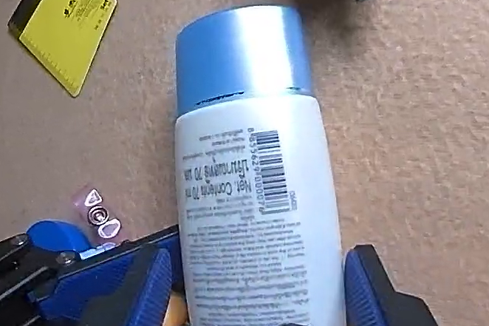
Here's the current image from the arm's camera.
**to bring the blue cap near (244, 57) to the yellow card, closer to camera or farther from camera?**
farther

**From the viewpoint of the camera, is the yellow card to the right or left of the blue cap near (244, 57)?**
left

